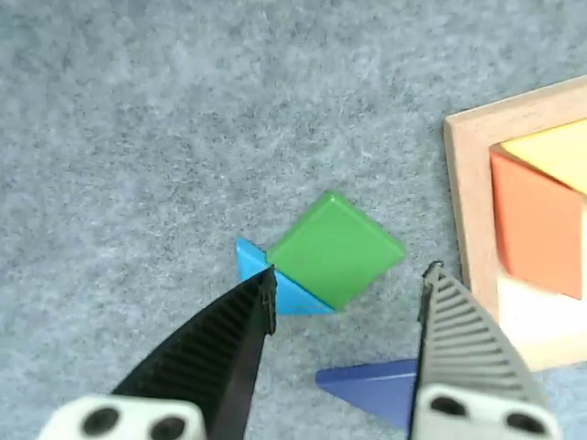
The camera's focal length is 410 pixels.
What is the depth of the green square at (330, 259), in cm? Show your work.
Actual span ≈ 3.6 cm
Edge pixels: (303, 288), (371, 218)
Span in the image = √((371 − 303)² + (288 − 218)²) = 98 px
Distance = focal length × actual span ÷ span in the image = 410 × 3.6 ÷ 98 = 15.1 cm
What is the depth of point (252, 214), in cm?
14.5
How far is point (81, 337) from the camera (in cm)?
17.6
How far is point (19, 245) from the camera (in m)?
0.149
